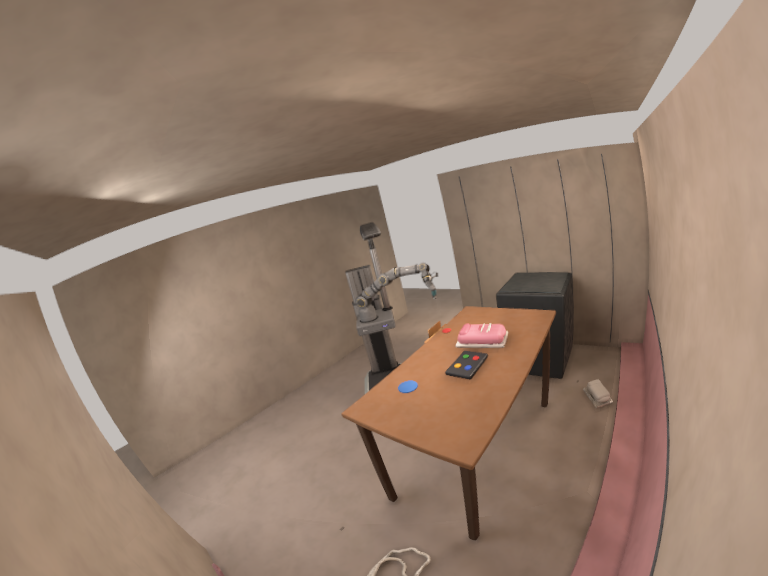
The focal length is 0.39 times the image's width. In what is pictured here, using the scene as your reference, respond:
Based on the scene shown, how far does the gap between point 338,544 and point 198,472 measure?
1552mm

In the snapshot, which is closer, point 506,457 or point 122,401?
point 506,457

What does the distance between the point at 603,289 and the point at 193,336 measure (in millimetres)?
3735

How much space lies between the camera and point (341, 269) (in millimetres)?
3622

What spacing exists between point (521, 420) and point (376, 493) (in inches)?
45.57

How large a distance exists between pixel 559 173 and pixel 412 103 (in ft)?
5.064

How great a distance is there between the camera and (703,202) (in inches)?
21.56

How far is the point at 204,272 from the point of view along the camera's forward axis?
2.416 meters

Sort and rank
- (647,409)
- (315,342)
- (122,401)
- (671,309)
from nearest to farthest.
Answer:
1. (671,309)
2. (647,409)
3. (122,401)
4. (315,342)

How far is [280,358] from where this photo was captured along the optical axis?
3.013 metres

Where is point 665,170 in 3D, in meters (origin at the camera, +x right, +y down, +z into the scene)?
(1.435, -0.599, 0.970)

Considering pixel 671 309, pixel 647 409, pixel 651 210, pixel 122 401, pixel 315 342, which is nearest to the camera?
pixel 671 309

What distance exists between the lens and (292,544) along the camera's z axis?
4.266 feet

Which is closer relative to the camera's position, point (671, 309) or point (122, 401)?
point (671, 309)

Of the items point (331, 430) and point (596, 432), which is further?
point (331, 430)

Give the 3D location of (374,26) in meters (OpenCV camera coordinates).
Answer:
(-0.026, -0.709, 0.600)

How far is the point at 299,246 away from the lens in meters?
3.181

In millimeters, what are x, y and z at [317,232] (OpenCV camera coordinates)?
(-761, -635, 3351)

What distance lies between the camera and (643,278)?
6.303 ft

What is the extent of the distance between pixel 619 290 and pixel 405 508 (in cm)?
244.7

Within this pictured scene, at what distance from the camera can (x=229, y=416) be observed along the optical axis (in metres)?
2.548

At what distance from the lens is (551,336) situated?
6.986ft

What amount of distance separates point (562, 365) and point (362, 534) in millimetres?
1958
